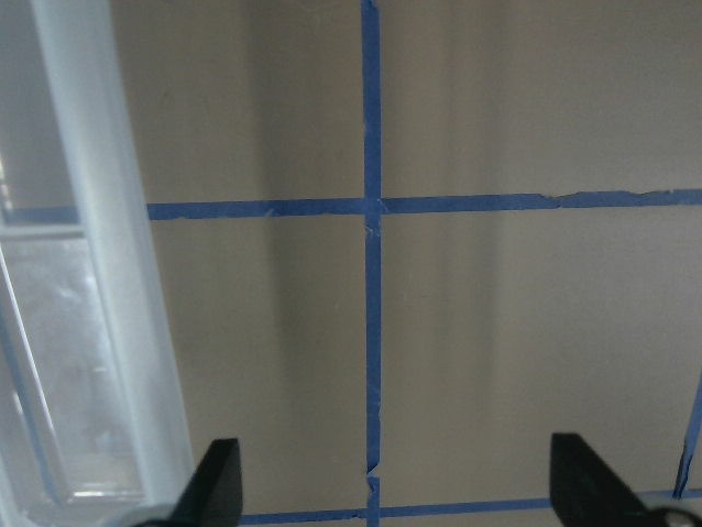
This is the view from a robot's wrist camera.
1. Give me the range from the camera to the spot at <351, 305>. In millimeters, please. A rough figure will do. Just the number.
333
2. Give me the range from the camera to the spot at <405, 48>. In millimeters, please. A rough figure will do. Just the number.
280
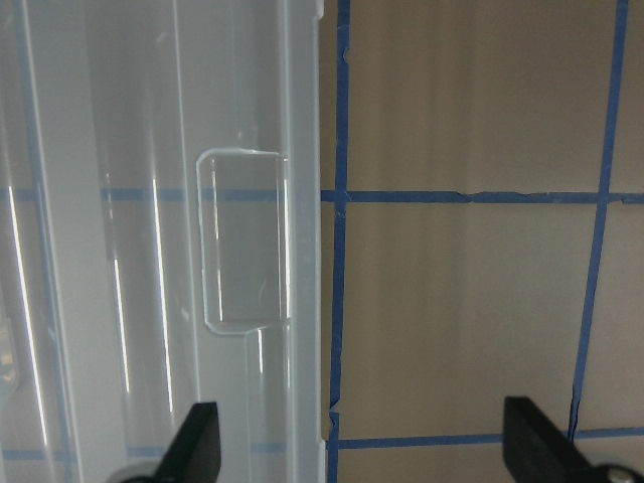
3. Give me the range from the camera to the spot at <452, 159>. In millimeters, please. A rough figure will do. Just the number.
404
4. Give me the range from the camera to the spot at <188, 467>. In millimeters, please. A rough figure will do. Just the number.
114
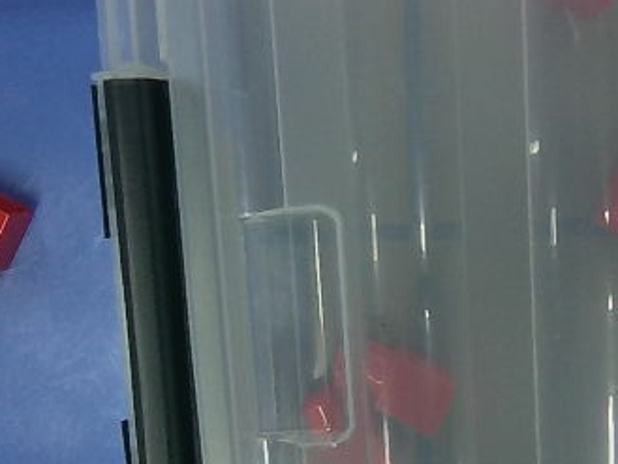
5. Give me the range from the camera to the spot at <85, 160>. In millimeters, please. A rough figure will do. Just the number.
475
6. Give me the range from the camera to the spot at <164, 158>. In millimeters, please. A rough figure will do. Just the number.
299
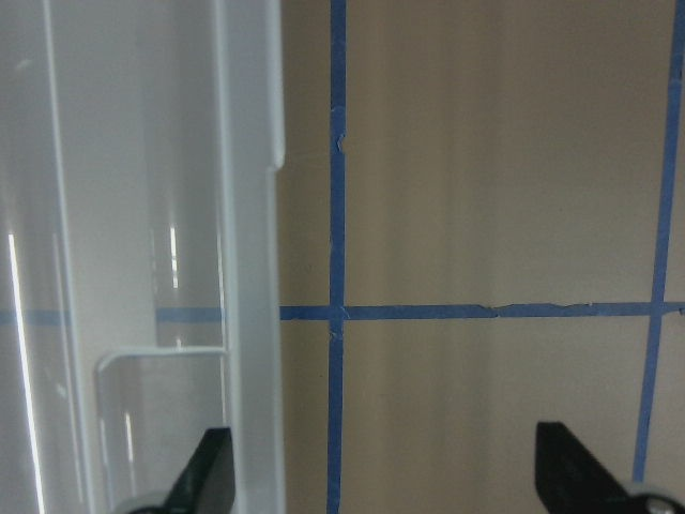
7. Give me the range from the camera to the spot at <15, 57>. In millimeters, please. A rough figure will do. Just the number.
298
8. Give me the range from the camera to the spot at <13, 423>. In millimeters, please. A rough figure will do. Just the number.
333
